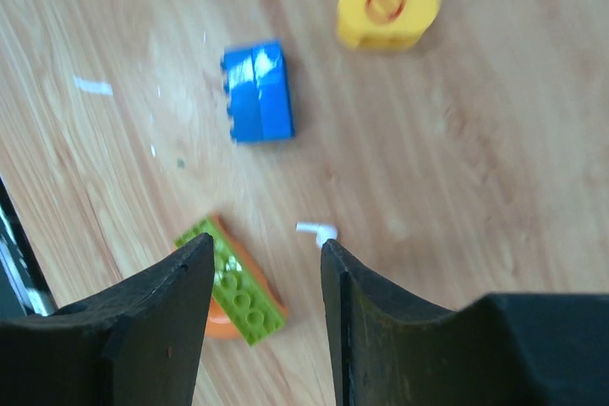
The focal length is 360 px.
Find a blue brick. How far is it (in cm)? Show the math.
Position in the image: (253, 63)
Endpoints: (251, 46), (263, 141)
Size in pixels = sqrt((263 - 251)^2 + (141 - 46)^2) = 96 px
Actual size ≈ 6.4 cm
Depth = focal length * actual size / size in pixels = 360 * 6.4 / 96 = 24.0 cm
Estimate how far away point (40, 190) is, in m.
0.31
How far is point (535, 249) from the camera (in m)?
0.27
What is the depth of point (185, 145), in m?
0.29
